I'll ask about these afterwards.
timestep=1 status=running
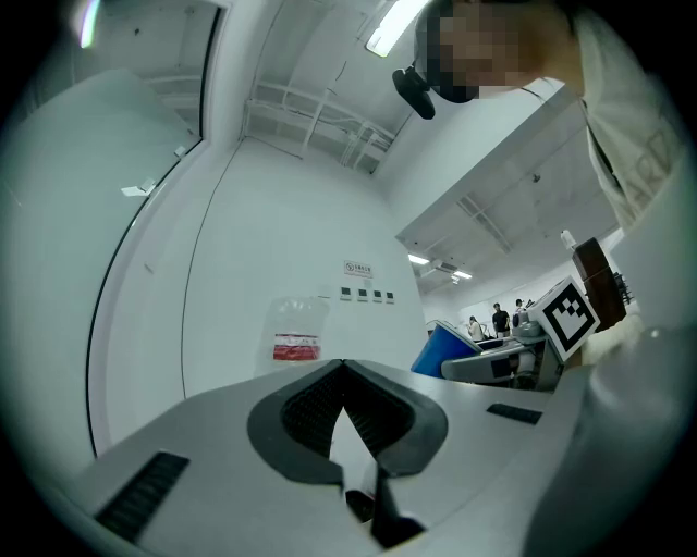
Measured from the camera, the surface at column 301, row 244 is 1.14 meters away.
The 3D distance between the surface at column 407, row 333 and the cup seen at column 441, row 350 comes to 1.23 meters.
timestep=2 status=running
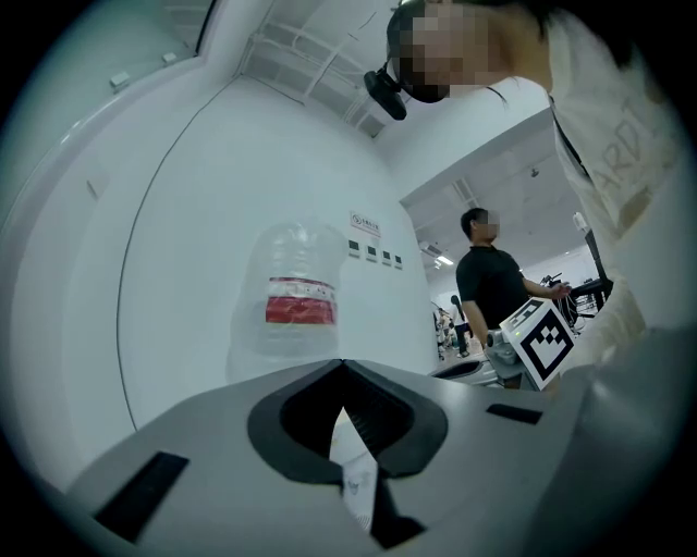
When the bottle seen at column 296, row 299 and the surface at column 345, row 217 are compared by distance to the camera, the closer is the bottle seen at column 296, row 299.
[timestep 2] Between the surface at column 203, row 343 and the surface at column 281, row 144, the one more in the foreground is the surface at column 203, row 343.
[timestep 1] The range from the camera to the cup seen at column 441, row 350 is 0.18 meters.
